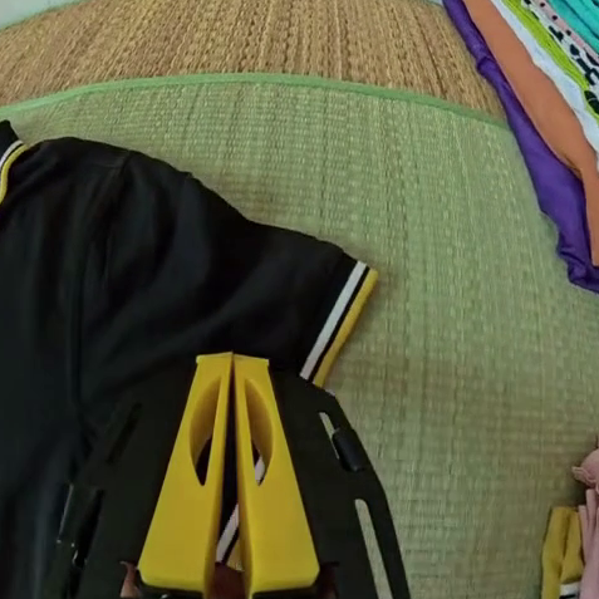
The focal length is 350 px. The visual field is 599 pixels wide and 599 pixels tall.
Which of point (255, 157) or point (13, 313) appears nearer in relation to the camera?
point (13, 313)

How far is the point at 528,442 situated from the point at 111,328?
25.1cm

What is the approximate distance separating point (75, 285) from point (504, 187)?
0.303 meters

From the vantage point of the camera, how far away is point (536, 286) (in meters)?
0.216

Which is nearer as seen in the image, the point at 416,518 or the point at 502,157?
the point at 416,518

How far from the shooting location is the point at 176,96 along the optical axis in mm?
251

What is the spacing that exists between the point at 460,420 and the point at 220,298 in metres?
0.146

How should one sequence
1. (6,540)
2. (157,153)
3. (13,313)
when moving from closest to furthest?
(6,540), (13,313), (157,153)

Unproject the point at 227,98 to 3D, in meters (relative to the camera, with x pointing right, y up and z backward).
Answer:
(-0.048, 0.157, -0.251)

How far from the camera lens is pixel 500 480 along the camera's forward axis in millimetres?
168

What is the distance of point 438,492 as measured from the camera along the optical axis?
0.535 feet

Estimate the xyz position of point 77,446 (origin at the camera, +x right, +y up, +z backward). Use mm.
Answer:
(-117, -75, -149)

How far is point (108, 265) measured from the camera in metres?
0.189

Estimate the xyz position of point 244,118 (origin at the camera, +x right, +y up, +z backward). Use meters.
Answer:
(-0.035, 0.134, -0.244)

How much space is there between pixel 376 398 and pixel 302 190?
13.3 centimetres

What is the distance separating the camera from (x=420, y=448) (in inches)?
6.74

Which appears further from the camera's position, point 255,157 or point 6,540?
point 255,157

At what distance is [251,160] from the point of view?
230 mm

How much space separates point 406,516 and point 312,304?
0.399 ft

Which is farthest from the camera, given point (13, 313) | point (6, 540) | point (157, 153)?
point (157, 153)

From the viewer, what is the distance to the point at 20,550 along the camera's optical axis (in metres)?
0.121

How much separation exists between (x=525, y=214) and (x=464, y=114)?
0.099m

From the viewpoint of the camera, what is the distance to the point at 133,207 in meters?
0.201
